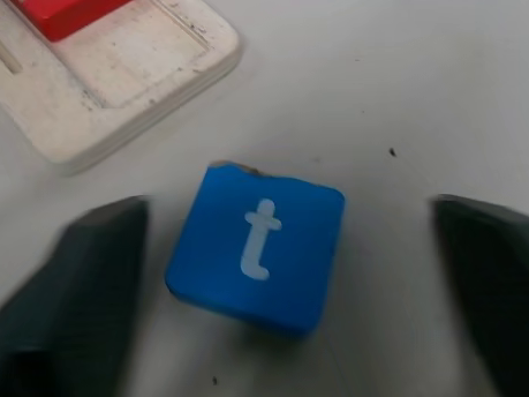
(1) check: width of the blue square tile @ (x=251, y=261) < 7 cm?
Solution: yes
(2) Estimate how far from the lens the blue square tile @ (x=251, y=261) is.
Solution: It's 3.6 in away.
